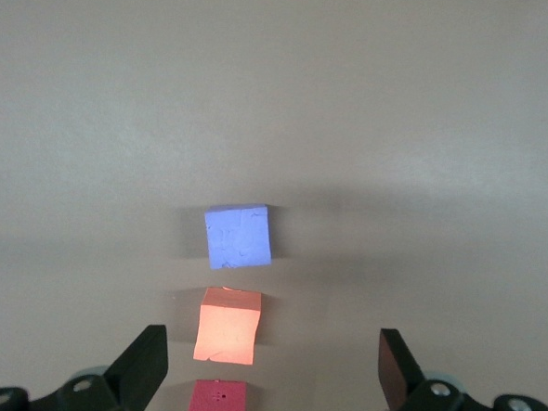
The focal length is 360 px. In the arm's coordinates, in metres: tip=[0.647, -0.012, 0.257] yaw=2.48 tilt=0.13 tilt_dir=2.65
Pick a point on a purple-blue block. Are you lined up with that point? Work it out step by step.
Purple-blue block: pixel (236, 227)
Spot straight below the gripper: (261, 261)
Error right in the picture ~ -0.024 m
Error up in the picture ~ 0.036 m
Picture right, in the arm's axes = (cos(yaw), sin(yaw)) = (cos(2.48), sin(2.48)) = (-0.789, 0.614)
Picture up, in the arm's axes = (-sin(yaw), cos(yaw)) = (-0.614, -0.789)
Move = error right * picture right + error up * picture up = -0.024 * (-0.789, 0.614) + 0.036 * (-0.614, -0.789) = (-0.003, -0.043) m
Target = tip + move = (0.647, -0.012) + (-0.003, -0.043) = (0.644, -0.055) m
Distance to move = sqrt((-0.003)**2 + (-0.043)**2) = 0.043 m
Lined up (within 0.02 m)? 0.043 >= 0.02, so no
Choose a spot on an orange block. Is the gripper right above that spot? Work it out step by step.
Orange block: pixel (230, 313)
Spot straight below the gripper: (261, 261)
Error right in the picture ~ -0.033 m
Error up in the picture ~ -0.052 m
Picture right, in the arm's axes = (cos(yaw), sin(yaw)) = (cos(2.48), sin(2.48)) = (-0.789, 0.614)
Picture up, in the arm's axes = (-sin(yaw), cos(yaw)) = (-0.614, -0.789)
Move = error right * picture right + error up * picture up = -0.033 * (-0.789, 0.614) + (-0.052) * (-0.614, -0.789) = (0.058, 0.021) m
Target = tip + move = (0.647, -0.012) + (0.058, 0.021) = (0.705, 0.009) m
Distance to move = sqrt(0.058**2 + 0.021**2) = 0.062 m
Lined up (within 0.02 m)? 0.062 >= 0.02, so no
